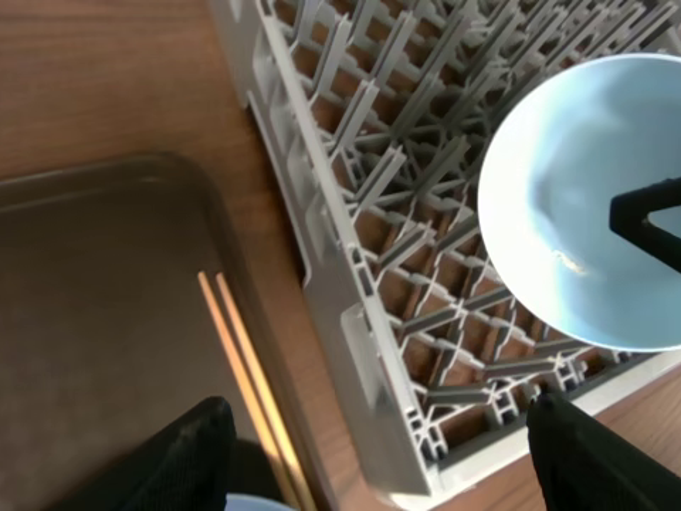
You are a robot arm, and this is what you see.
Question: how far do the fingers have to go forward to get to the light blue bowl at x=640, y=118
A rough figure will do.
Answer: 13 cm in the pointing direction.

Question: To line the hand up with the light blue bowl at x=640, y=118, how far left or right, and how far up or down? A rough figure will do.
Answer: Jog 11 cm to the right and 4 cm up.

